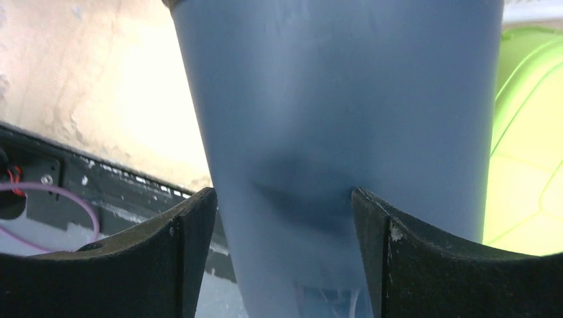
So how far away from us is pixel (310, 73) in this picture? 14.4 centimetres.
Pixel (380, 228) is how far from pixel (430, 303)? 3.8 centimetres.
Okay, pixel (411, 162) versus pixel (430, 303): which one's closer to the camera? Pixel (430, 303).
